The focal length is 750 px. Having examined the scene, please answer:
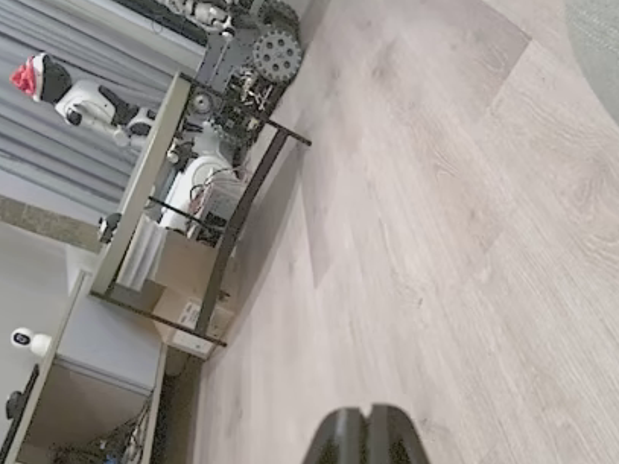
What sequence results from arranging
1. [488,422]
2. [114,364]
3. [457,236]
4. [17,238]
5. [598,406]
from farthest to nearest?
[17,238] > [114,364] > [457,236] > [488,422] > [598,406]

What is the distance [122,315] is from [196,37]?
165.6 cm

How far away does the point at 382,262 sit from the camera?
4.775 feet

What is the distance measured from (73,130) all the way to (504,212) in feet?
9.75

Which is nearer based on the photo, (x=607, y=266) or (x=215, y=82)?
(x=607, y=266)

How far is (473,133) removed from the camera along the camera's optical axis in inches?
51.41

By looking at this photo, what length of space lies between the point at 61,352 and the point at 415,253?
1371mm

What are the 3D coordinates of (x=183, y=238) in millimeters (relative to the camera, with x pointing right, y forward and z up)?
(-417, 2563, -29)

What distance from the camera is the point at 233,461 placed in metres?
1.84

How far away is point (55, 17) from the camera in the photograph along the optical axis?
3.57m

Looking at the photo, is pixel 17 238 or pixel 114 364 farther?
pixel 17 238

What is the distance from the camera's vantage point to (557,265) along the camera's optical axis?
0.91 m

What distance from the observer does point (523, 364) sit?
0.89 metres

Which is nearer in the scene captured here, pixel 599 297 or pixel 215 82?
pixel 599 297

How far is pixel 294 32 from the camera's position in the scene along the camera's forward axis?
3.29m

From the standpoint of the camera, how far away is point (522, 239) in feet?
3.33

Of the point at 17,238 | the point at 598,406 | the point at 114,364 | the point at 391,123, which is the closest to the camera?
the point at 598,406

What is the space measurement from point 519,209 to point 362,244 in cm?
57.7

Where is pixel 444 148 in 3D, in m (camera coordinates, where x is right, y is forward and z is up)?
(0.251, 1.402, 0.150)

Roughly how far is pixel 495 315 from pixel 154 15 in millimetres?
3084

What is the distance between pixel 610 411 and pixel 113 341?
1925 millimetres

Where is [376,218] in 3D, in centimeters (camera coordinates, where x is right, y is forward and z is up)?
(14.2, 159.0, 2.4)

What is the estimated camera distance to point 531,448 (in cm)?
80.7
